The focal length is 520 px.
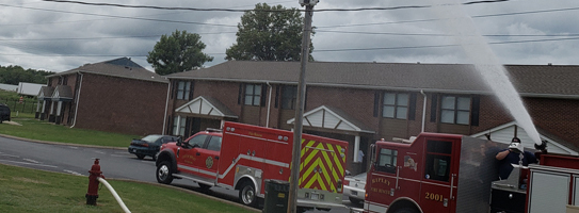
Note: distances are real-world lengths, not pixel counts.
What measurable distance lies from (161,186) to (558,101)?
20731 millimetres

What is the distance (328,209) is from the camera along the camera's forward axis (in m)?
14.3

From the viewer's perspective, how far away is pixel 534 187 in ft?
29.5

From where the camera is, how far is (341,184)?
1459 centimetres

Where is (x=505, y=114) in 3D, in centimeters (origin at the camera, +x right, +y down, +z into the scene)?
(1139, 42, 2766)

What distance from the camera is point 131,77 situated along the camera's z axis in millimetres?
49643

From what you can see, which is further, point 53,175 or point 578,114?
point 578,114

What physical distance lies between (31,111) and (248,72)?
46.8 metres

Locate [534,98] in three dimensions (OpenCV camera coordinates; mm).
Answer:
(12524, -406, 26925)

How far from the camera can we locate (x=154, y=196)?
42.2 ft

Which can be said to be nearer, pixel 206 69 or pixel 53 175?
pixel 53 175

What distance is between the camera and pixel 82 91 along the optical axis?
47363 mm

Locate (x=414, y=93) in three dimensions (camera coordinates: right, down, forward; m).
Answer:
(7.31, -0.78, 30.60)

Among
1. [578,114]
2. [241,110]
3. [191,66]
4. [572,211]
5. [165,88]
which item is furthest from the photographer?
[191,66]

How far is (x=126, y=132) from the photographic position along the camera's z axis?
1937 inches

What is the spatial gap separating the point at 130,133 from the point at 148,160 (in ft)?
76.9

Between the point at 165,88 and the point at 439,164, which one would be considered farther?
the point at 165,88

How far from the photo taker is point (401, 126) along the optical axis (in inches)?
1226

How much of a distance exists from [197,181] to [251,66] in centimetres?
2577

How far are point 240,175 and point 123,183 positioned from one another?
10.9 feet

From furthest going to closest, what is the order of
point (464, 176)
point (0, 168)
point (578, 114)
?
point (578, 114) > point (0, 168) > point (464, 176)

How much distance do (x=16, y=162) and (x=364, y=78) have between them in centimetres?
2186

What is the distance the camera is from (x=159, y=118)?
51.3 metres
